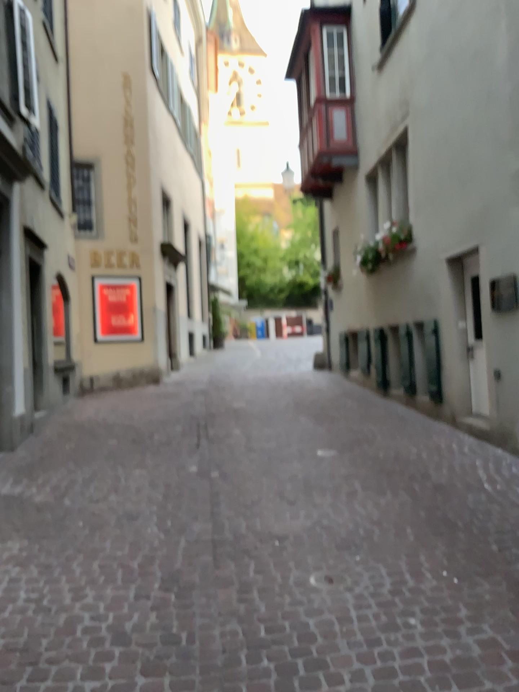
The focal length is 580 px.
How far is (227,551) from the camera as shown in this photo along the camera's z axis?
350 cm

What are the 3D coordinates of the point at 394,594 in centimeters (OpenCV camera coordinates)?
(66, 123, 286)

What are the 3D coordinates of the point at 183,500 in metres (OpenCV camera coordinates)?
(-0.58, 1.19, 4.43)

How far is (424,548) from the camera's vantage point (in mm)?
3377

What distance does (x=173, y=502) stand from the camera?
172 inches

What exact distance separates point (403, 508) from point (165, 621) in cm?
195

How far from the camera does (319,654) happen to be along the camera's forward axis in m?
2.43

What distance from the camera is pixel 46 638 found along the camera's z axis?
2582mm

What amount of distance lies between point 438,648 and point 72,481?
332 centimetres

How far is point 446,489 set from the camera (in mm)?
4332

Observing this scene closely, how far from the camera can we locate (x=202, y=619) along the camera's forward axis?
2744 mm

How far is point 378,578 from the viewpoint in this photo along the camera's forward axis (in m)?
3.04

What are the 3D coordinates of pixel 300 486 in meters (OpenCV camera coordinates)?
(0.31, 1.13, 4.64)

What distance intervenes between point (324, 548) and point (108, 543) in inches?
52.7

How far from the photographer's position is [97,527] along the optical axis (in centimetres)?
389
